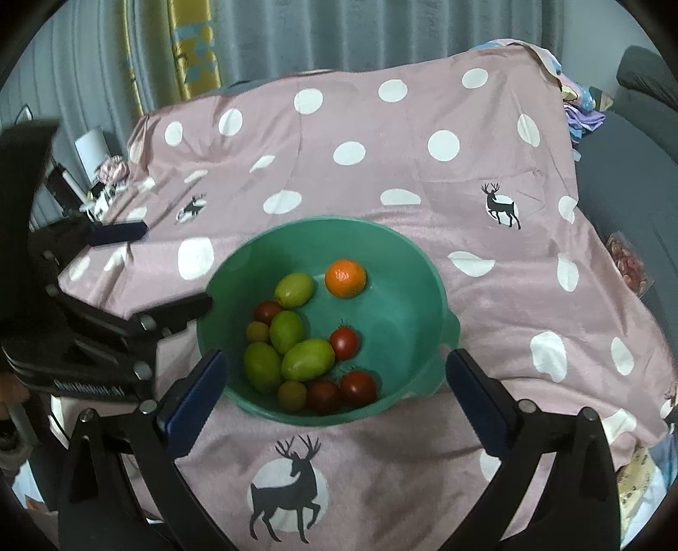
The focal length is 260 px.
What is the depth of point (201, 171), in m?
0.577
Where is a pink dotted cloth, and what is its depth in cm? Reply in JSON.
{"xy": [382, 178], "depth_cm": 46.6}
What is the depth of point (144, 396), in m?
0.078
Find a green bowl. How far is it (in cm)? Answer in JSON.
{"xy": [428, 271], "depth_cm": 21.5}
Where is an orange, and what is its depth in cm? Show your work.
Pixel: (345, 278)
Endpoints: (323, 278), (367, 278)
Apparent span = 367 - 323 = 44 px
Real span: about 4.6 cm
Distance from the camera = focal length * real span / apparent span = 260 * 4.6 / 44 = 27.2 cm
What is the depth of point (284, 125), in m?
0.535
